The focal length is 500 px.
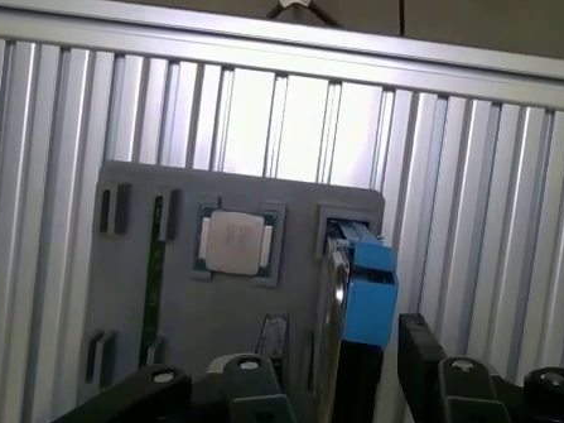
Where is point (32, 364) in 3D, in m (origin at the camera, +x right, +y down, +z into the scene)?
(-0.186, 0.114, 0.386)

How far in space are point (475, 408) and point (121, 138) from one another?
0.326m

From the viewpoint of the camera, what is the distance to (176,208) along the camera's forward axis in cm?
35.3

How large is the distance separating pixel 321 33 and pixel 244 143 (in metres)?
0.096

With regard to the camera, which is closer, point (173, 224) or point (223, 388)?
point (223, 388)

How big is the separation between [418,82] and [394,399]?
236 mm

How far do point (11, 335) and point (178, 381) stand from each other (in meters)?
0.334

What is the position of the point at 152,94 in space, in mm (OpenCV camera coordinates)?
(-94, -85, 362)

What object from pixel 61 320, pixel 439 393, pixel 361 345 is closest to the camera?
pixel 439 393

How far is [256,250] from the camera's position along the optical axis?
1.139 feet

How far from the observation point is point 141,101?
36.3 centimetres

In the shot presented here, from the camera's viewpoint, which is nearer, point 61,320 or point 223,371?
point 223,371

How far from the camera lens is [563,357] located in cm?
36.7

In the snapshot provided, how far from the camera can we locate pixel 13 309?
0.382 metres

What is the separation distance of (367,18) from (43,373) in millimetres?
988

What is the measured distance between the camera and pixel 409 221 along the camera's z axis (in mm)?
362

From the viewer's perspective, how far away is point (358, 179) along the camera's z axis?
36.1cm

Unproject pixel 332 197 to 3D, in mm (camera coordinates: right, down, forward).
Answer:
(36, -10, 355)

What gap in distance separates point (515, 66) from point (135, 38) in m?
0.276

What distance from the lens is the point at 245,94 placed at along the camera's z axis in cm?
35.9

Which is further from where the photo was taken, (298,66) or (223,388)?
(298,66)

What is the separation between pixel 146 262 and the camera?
36.4cm

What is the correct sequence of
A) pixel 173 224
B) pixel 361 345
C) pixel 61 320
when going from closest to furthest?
pixel 361 345 < pixel 173 224 < pixel 61 320
